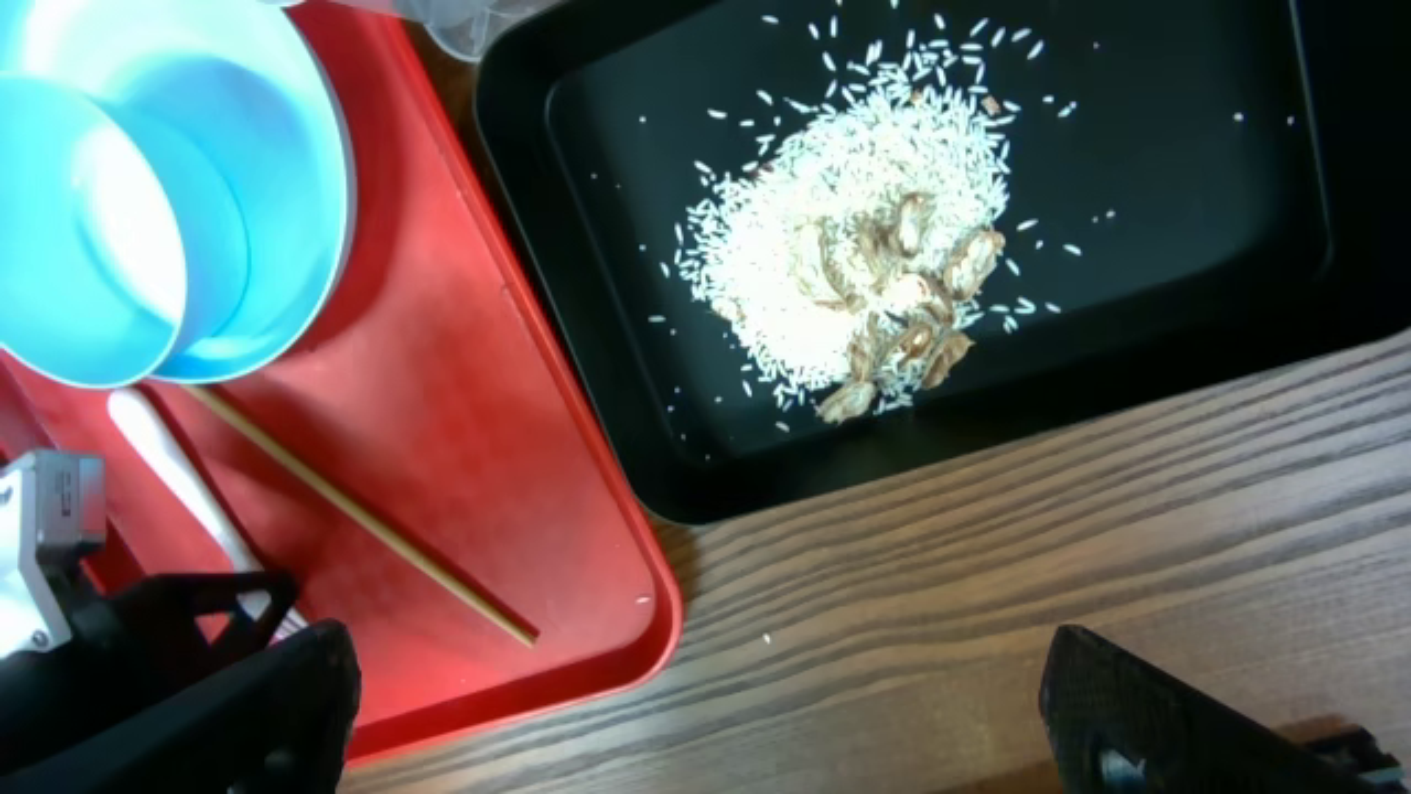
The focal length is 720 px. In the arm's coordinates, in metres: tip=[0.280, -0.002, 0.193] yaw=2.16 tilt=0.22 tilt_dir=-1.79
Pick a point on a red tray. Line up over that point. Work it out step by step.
Red tray: pixel (424, 400)
Spot straight below the gripper: (777, 349)
Offset right in the picture ~ -0.158 m
Offset up in the picture ~ -0.031 m
Picture right, in the arm's axes = (cos(yaw), sin(yaw)) = (cos(2.16), sin(2.16)) = (-0.556, 0.831)
Picture up, in the arm's axes = (-sin(yaw), cos(yaw)) = (-0.831, -0.556)
Move = offset right * picture right + offset up * picture up = -0.158 * (-0.556, 0.831) + (-0.031) * (-0.831, -0.556) = (0.114, -0.114) m
Target = tip + move = (0.280, -0.002) + (0.114, -0.114) = (0.394, -0.116) m
Length of the move = sqrt(0.114**2 + (-0.114)**2) = 0.161 m
Lined up before moving (within 0.02 m)? 0.161 >= 0.02, so no
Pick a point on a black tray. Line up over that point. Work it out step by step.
Black tray: pixel (1242, 274)
Spot straight below the gripper: (777, 349)
Offset right in the picture ~ 0.163 m
Offset up in the picture ~ 0.034 m
Picture right, in the arm's axes = (cos(yaw), sin(yaw)) = (cos(2.16), sin(2.16)) = (-0.556, 0.831)
Picture up, in the arm's axes = (-sin(yaw), cos(yaw)) = (-0.831, -0.556)
Move = offset right * picture right + offset up * picture up = 0.163 * (-0.556, 0.831) + 0.034 * (-0.831, -0.556) = (-0.119, 0.117) m
Target = tip + move = (0.280, -0.002) + (-0.119, 0.117) = (0.161, 0.115) m
Length of the move = sqrt((-0.119)**2 + 0.117**2) = 0.167 m
Lined up before moving (within 0.02 m)? 0.167 >= 0.02, so no
